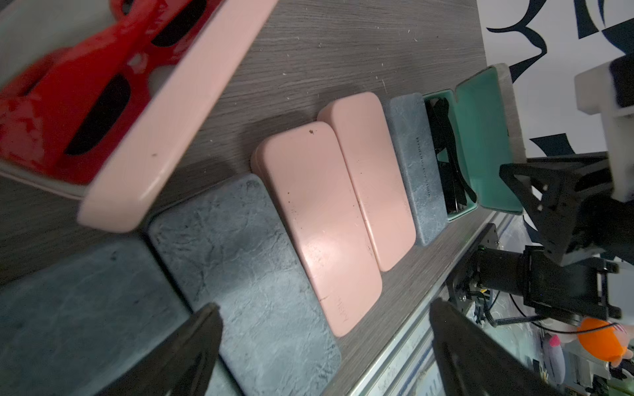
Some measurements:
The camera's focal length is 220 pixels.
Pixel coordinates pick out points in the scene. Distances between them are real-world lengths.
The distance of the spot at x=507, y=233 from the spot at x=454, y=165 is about 0.338 meters.
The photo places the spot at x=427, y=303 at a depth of 0.311 meters.
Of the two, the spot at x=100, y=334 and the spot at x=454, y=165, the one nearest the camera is the spot at x=100, y=334.
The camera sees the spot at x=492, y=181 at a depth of 0.280 meters.
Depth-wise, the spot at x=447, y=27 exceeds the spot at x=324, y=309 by 0.213 meters.
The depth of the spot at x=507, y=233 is 0.501 meters.
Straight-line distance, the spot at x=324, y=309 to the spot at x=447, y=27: 0.463 meters.
